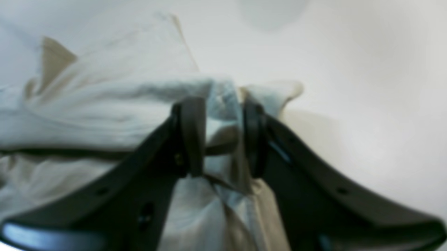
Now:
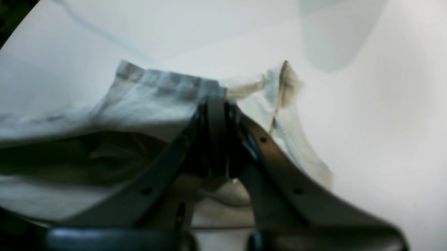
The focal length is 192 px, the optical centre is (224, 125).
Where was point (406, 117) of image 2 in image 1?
[375, 94]
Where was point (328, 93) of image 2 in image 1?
[263, 69]
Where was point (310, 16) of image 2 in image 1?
out of view
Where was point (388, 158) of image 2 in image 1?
[350, 164]
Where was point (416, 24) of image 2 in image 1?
out of view
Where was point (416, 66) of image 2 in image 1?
[387, 17]
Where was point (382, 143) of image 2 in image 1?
[340, 140]
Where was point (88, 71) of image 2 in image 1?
out of view
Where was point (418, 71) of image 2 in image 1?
[391, 24]
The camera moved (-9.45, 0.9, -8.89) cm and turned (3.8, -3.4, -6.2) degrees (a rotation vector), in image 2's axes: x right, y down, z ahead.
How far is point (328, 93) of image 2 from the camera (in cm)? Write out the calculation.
Match in image 1: (263, 69)
Lens distortion: small
Without the rotation = (263, 69) rotated by (-3.8, 3.4, 6.2) degrees = (279, 87)
Parallax in x = 279 − 328 = -49 px
Pixels from centre = 279 − 224 = 55 px
Depth = (focal length × move right − pixels from centre × move ahead) ÷ parallax = (192 × (-9.45) − 55 × (-8.89)) ÷ (-49) = (-1814.4 − (-488.95)) ÷ (-49) = -1325.45 ÷ (-49) = 27.1 cm
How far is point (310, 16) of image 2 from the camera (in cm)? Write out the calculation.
Match in image 1: out of view, so can't triangulate
Depth by eye ≈ 34.7 cm
